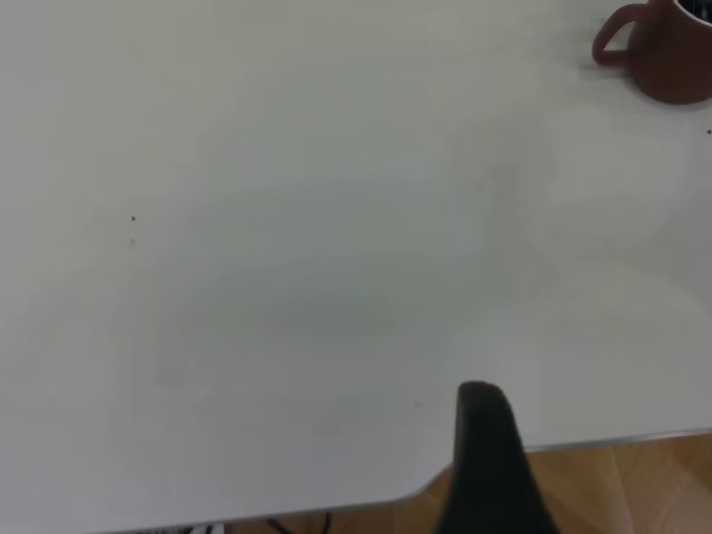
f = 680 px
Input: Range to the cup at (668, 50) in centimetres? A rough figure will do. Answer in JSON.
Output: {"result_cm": 54}
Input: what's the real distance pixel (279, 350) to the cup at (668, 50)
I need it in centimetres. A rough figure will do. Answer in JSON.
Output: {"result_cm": 38}
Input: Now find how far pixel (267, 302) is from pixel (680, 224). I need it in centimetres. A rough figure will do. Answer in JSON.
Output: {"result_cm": 32}
